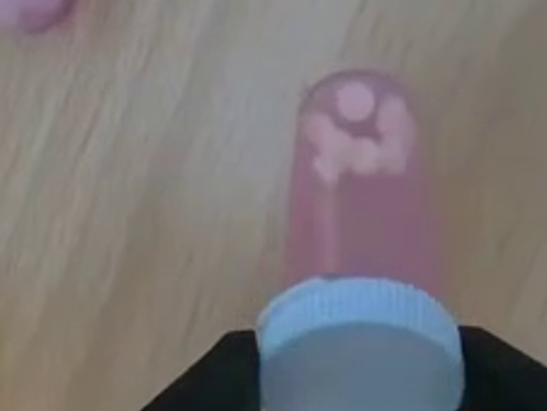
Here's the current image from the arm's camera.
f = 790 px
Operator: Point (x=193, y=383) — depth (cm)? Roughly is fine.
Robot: 9
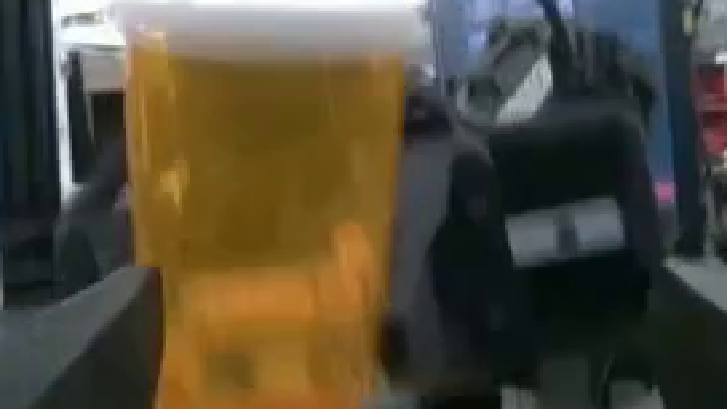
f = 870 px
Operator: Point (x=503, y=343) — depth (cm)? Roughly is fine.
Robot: 21
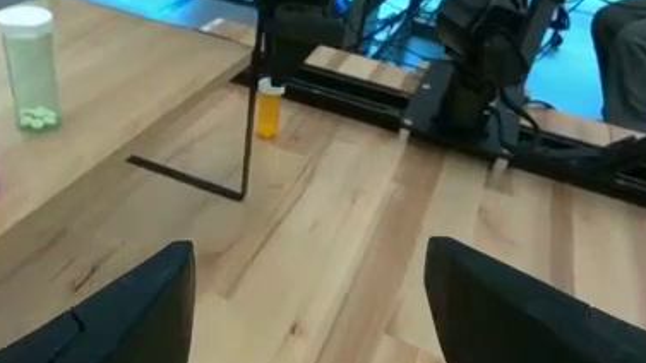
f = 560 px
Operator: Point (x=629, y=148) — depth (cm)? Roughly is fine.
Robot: 59
